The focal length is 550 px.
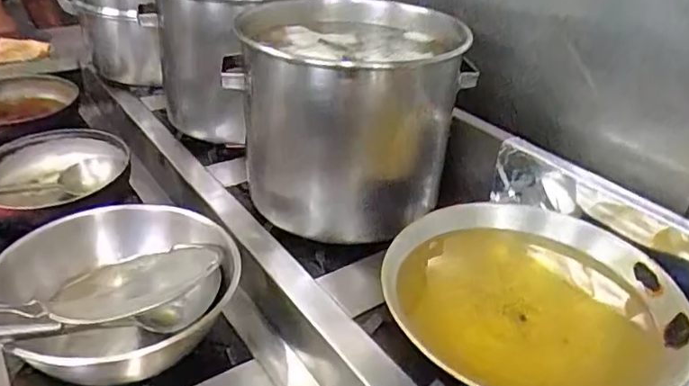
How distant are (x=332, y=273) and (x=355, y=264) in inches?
1.47

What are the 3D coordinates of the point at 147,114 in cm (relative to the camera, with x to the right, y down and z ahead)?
(-50.5, -20.1, 140.5)

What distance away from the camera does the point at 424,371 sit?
26.52 inches

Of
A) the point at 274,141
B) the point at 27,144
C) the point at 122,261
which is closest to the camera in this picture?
the point at 122,261

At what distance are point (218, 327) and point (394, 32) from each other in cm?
58.4

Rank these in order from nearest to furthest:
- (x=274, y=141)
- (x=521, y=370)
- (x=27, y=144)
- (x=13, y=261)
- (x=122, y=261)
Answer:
(x=521, y=370) → (x=13, y=261) → (x=122, y=261) → (x=274, y=141) → (x=27, y=144)

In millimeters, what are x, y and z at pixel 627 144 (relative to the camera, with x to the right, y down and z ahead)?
(438, -75, 862)

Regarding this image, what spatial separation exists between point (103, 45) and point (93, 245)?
974mm

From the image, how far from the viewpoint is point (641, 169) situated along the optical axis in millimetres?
850

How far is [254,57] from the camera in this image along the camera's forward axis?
0.818 m

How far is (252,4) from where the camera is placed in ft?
3.283

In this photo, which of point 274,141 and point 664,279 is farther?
point 274,141

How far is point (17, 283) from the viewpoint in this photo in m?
0.833

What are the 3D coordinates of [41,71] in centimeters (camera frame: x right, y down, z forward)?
(-90.5, -36.4, 163.5)

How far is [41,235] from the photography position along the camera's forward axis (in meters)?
0.869

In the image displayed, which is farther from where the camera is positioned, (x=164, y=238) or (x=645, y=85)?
(x=164, y=238)

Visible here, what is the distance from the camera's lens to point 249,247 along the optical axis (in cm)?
93.3

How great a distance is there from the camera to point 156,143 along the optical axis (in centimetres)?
130.6

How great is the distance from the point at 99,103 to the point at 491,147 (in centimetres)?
123.4

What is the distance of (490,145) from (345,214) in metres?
0.273

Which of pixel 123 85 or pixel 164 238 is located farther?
pixel 123 85

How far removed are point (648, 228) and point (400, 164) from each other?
388 millimetres

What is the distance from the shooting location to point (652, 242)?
736 mm
